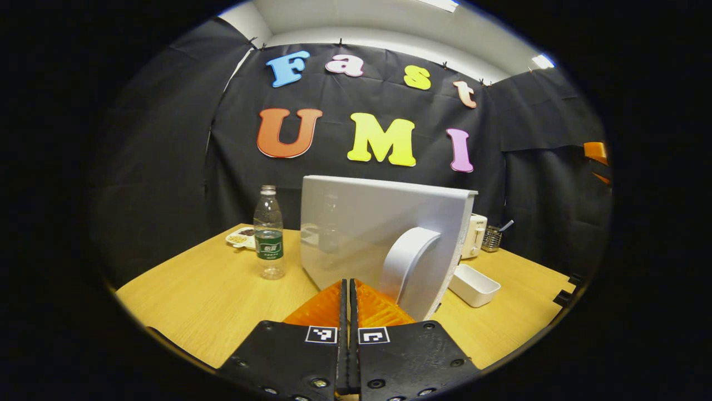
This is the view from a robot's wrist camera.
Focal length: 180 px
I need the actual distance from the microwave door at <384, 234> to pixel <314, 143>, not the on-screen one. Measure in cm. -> 72.1
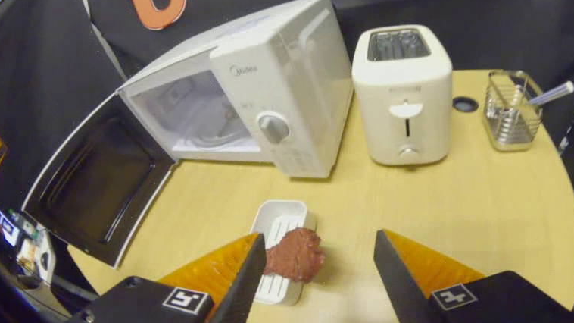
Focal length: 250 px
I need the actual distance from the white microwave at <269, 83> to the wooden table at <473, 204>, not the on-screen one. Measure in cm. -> 31.2
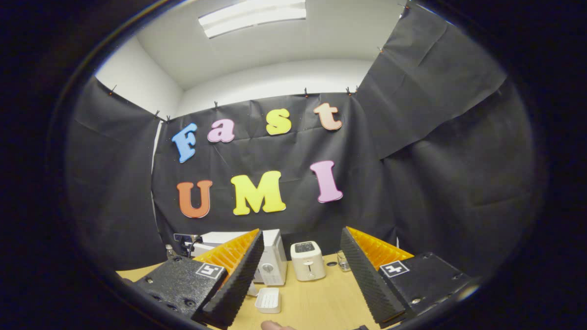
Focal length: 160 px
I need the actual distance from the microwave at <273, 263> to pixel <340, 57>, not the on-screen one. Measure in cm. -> 262.2
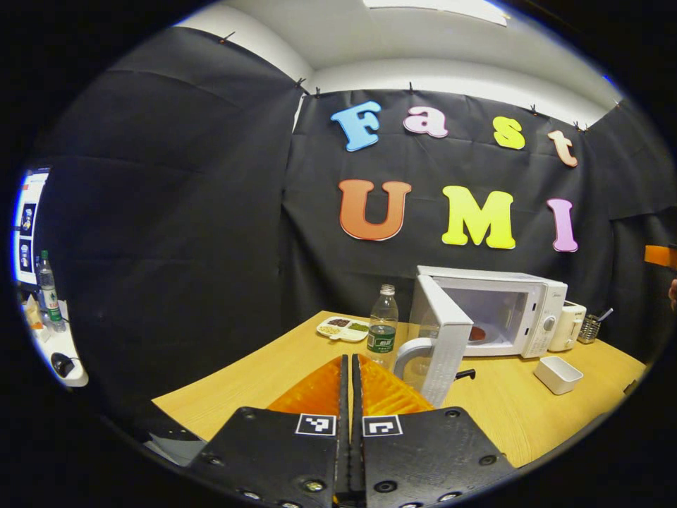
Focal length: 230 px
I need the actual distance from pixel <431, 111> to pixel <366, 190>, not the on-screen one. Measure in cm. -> 62.3
